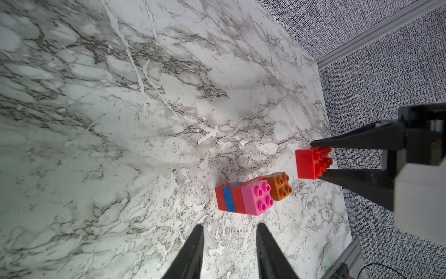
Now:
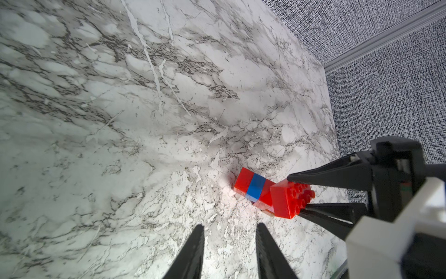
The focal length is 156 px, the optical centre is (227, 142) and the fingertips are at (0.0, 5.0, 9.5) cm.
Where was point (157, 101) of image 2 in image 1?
[141, 103]
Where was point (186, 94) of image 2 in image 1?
[173, 94]
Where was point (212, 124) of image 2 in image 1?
[201, 124]
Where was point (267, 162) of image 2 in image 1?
[260, 161]
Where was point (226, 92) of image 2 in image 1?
[215, 92]
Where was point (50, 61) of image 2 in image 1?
[22, 65]
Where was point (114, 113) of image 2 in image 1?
[95, 117]
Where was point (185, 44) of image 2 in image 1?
[170, 43]
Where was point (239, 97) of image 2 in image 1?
[229, 96]
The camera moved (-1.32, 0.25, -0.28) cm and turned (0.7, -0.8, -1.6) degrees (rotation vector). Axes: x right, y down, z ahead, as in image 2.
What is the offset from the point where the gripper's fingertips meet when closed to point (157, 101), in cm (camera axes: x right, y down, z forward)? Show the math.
Same point in image 1: (141, 103)
Lens distortion: small
Corrected for the turn = (141, 103) rotated by (-0.7, 0.8, 1.6) degrees = (145, 103)
Parallax in x = 145 - 157 = -12 px
Pixels from centre = 145 - 227 = -82 px
Depth = (focal length · move right - pixels from centre · move ahead) / parallax = (156 · (-1.32) - (-82) · (-0.28)) / (-12) = (-205.92 - 22.96) / (-12) = -228.88 / (-12) = 19.1 cm
Right of the camera ≈ -8.6 cm
Down from the camera ≈ -4.7 cm
From the fingertips = (right, down, depth) - fingertips = (-8.6, -4.7, 19.1) - (0.0, 5.0, 9.5) = (-8.6, -9.7, 9.6) cm
Between the fingers? no
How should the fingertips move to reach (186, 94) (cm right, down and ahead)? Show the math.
Same point in image 1: (173, 94)
Lens distortion: small
Corrected for the turn = (173, 94) rotated by (-0.7, 0.8, 1.6) degrees = (177, 95)
Parallax in x = 177 - 186 = -9 px, too small to triangulate
Estimated depth ≈ 22.1 cm
Right of the camera ≈ -5.8 cm
Down from the camera ≈ -6.4 cm
From the fingertips = (right, down, depth) - fingertips = (-5.8, -6.4, 22.1) - (0.0, 5.0, 9.5) = (-5.8, -11.4, 12.6) cm
Between the fingers? no
